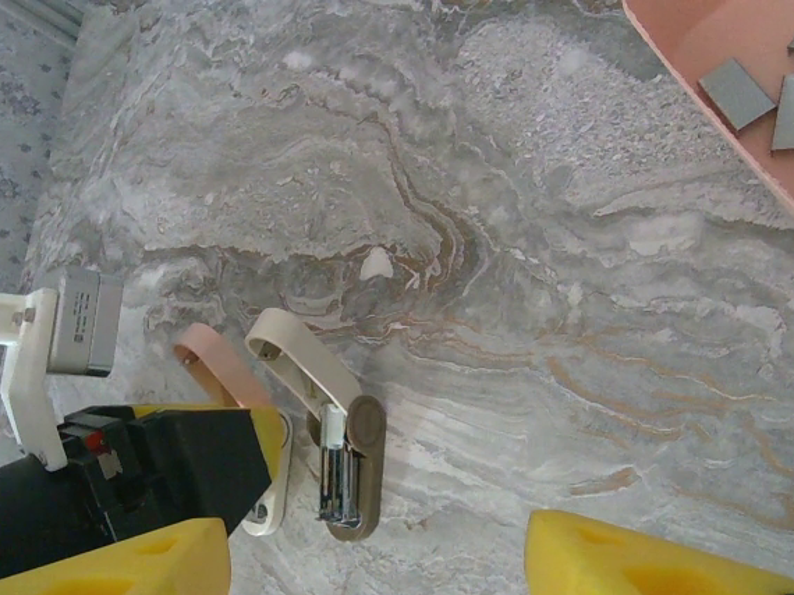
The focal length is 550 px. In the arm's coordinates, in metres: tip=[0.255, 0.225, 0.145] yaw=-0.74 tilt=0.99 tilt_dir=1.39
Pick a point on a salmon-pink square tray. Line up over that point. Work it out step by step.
Salmon-pink square tray: pixel (683, 35)
Spot straight below the gripper: (612, 530)
Offset right in the image ≈ 0.058 m
Offset up in the image ≈ 0.175 m
Image right, in the arm's axes = (cos(yaw), sin(yaw)) = (cos(-0.74), sin(-0.74)) = (0.738, -0.674)
Image up, in the arm's axes = (-sin(yaw), cos(yaw)) = (0.674, 0.738)
Move = offset right * image right + offset up * image up = 0.058 * (0.738, -0.674) + 0.175 * (0.674, 0.738) = (0.161, 0.090) m
New position = tip + move = (0.255, 0.225) + (0.161, 0.090) = (0.416, 0.315) m
Length of the move = sqrt(0.161^2 + 0.090^2) = 0.184 m
Lined up to begin with (within 0.02 m)? 0.184 >= 0.02, so no
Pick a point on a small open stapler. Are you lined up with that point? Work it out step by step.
Small open stapler: pixel (340, 474)
Spot straight below the gripper: (612, 530)
Offset right in the image ≈ -0.106 m
Offset up in the image ≈ 0.026 m
Image right, in the arm's axes = (cos(yaw), sin(yaw)) = (cos(-0.74), sin(-0.74)) = (0.738, -0.674)
Image up, in the arm's axes = (-sin(yaw), cos(yaw)) = (0.674, 0.738)
Move = offset right * image right + offset up * image up = -0.106 * (0.738, -0.674) + 0.026 * (0.674, 0.738) = (-0.061, 0.091) m
New position = tip + move = (0.255, 0.225) + (-0.061, 0.091) = (0.194, 0.316) m
Length of the move = sqrt((-0.061)^2 + 0.091^2) = 0.110 m
Lined up (within 0.02 m)? 0.110 >= 0.02, so no
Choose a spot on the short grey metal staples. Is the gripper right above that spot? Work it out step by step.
Short grey metal staples: pixel (737, 94)
Spot straight below the gripper: (612, 530)
Offset right in the image ≈ 0.068 m
Offset up in the image ≈ 0.142 m
Image right, in the arm's axes = (cos(yaw), sin(yaw)) = (cos(-0.74), sin(-0.74)) = (0.738, -0.674)
Image up, in the arm's axes = (-sin(yaw), cos(yaw)) = (0.674, 0.738)
Move = offset right * image right + offset up * image up = 0.068 * (0.738, -0.674) + 0.142 * (0.674, 0.738) = (0.146, 0.059) m
New position = tip + move = (0.255, 0.225) + (0.146, 0.059) = (0.401, 0.284) m
Length of the move = sqrt(0.146^2 + 0.059^2) = 0.157 m
Lined up (within 0.02 m)? 0.157 >= 0.02, so no
